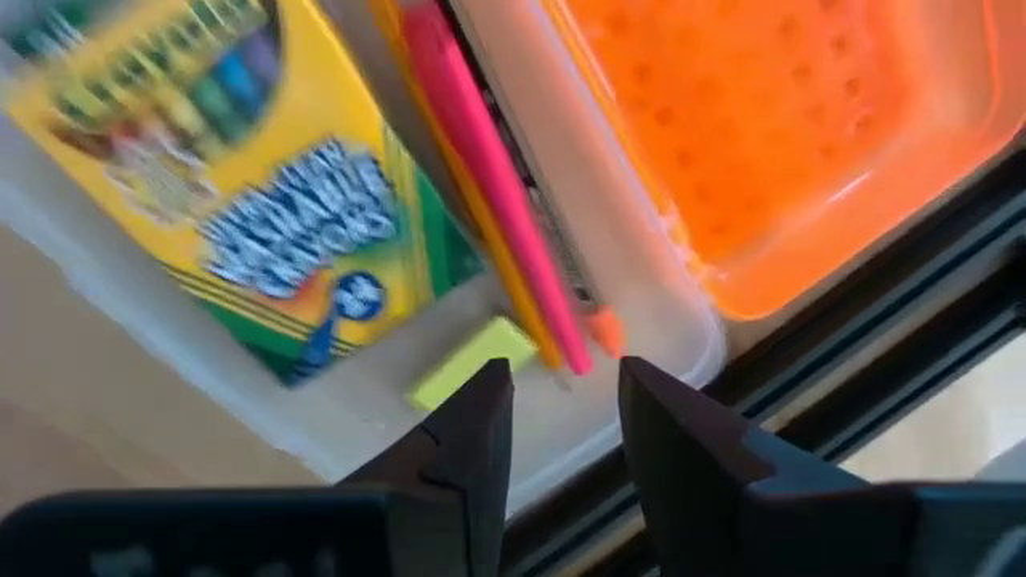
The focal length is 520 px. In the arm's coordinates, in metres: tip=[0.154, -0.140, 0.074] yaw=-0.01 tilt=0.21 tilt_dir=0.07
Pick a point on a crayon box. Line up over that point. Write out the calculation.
Crayon box: at (201, 111)
Going straight down, the gripper lands at: (505, 266)
Offset right in the image ≈ -0.081 m
Offset up in the image ≈ 0.052 m
Image right, in the arm's axes = (cos(yaw), sin(yaw)) = (cos(-0.01), sin(-0.01)) = (1.000, -0.010)
Image up, in the arm's axes = (-sin(yaw), cos(yaw)) = (0.010, 1.000)
Move = offset right × image right + offset up × image up = -0.081 × (1.000, -0.010) + 0.052 × (0.010, 1.000) = (-0.080, 0.053) m
Target = tip + move = (0.154, -0.140) + (-0.080, 0.053) = (0.074, -0.087) m
Distance to move = √((-0.080)² + 0.053²) = 0.096 m
Already lined up (within 0.02 m)? 0.096 ≥ 0.02, so no
